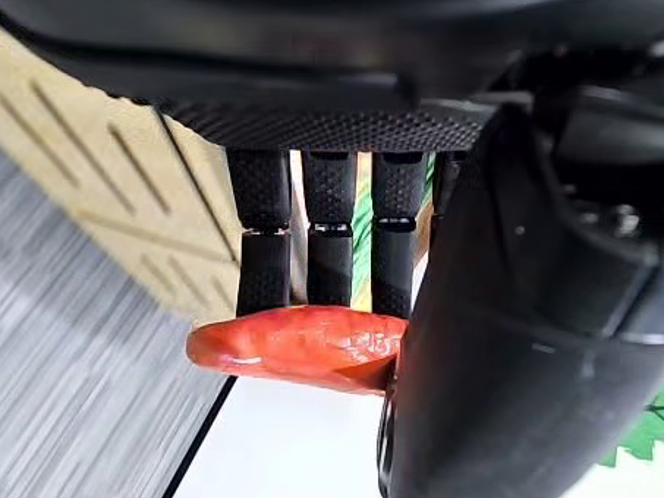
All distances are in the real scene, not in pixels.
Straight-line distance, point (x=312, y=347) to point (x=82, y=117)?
61.7 centimetres
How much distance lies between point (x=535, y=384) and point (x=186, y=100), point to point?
6.1 centimetres
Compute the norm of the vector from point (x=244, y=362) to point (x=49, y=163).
82.2 centimetres
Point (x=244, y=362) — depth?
11.5 centimetres
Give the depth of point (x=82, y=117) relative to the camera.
61.5 centimetres
